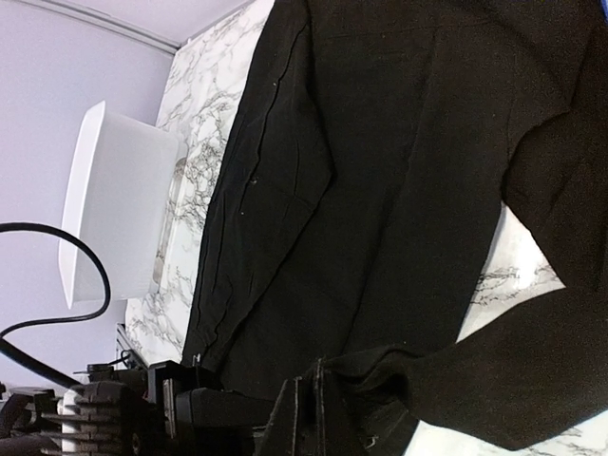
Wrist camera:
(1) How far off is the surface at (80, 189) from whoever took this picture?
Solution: 61 centimeters
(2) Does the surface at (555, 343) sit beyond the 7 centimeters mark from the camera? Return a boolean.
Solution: True
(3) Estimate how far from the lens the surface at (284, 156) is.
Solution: 35 centimeters
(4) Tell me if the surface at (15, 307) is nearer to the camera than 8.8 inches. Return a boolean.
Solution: False
